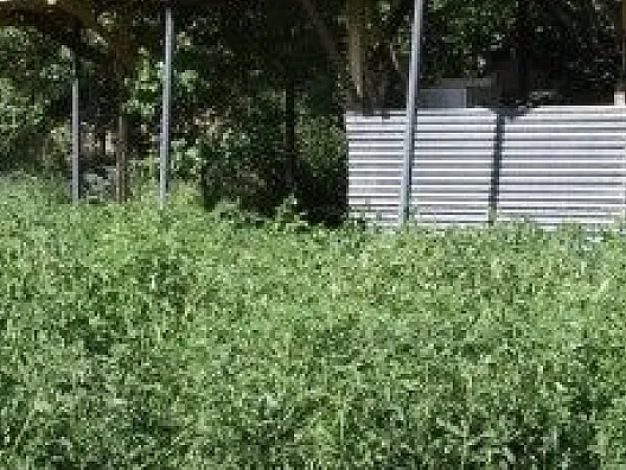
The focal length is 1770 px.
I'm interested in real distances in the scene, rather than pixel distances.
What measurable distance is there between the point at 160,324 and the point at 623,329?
5.18ft

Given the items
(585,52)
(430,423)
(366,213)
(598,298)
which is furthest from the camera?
(585,52)

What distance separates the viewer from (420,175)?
15.2 meters

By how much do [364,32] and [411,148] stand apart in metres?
1.70

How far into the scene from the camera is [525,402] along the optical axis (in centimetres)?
513

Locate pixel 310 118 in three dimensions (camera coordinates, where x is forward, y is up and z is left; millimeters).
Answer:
(19857, 1306, 33)

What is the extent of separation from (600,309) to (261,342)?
118cm

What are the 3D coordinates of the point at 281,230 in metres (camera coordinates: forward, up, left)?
(8.87, 0.02, 0.16)

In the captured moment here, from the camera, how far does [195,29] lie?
59.7 ft

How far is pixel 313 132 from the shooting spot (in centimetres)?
1982

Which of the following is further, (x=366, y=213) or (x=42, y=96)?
(x=42, y=96)

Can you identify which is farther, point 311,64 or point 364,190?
point 311,64

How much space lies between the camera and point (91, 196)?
17.7 metres

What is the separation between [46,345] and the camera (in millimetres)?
5589

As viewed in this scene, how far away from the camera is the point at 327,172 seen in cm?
1958

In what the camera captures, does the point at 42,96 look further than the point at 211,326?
Yes

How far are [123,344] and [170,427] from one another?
0.47 meters

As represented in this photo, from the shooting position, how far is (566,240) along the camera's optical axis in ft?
26.3

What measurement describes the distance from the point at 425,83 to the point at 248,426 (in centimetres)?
1203

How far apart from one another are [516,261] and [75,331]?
1966mm

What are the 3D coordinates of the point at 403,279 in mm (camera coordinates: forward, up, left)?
(6652, -168, -341)

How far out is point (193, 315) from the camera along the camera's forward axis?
20.7ft

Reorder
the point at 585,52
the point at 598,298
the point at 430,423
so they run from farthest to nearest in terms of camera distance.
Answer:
the point at 585,52 > the point at 598,298 > the point at 430,423
